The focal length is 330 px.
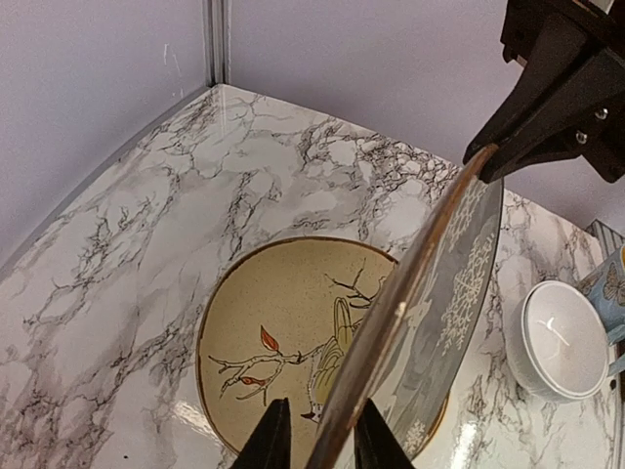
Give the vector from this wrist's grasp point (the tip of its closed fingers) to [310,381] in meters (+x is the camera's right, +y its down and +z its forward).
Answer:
(-0.007, 0.051, 0.139)

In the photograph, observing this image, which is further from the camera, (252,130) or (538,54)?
(252,130)

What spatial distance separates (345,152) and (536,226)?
0.292 metres

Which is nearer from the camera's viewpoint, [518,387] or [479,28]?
[518,387]

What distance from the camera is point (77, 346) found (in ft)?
0.767

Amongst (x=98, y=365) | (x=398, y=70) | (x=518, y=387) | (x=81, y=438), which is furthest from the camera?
(x=398, y=70)

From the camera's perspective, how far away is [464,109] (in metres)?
0.424

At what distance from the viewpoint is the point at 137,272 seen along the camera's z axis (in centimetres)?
28.8

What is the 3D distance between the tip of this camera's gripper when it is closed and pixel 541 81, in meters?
0.141

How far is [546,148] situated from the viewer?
4.83 inches

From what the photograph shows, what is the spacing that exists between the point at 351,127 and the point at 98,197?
0.360 metres

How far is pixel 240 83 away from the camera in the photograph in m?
0.548

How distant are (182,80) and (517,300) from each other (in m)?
0.576

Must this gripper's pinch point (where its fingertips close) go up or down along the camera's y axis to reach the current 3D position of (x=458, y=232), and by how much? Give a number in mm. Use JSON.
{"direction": "up", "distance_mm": 57}

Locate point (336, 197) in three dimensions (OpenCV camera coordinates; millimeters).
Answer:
(21, -50, 377)

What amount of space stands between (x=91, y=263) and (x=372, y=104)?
444 millimetres

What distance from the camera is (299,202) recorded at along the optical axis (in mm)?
365

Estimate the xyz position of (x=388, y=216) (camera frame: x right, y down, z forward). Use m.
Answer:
(0.079, -0.029, 0.370)

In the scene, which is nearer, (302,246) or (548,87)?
(548,87)

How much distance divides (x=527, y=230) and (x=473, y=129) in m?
0.169

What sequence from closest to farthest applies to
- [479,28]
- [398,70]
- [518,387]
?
[518,387] < [479,28] < [398,70]

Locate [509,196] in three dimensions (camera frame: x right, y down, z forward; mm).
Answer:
(281, -66, 428)

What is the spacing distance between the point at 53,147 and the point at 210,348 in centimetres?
31.4

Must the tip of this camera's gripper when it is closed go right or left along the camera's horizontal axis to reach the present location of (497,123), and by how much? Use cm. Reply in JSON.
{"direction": "right", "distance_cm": 6.6}

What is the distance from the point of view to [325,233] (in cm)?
34.4

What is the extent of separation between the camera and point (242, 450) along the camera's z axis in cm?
6.4

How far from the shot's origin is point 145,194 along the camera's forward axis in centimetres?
34.6
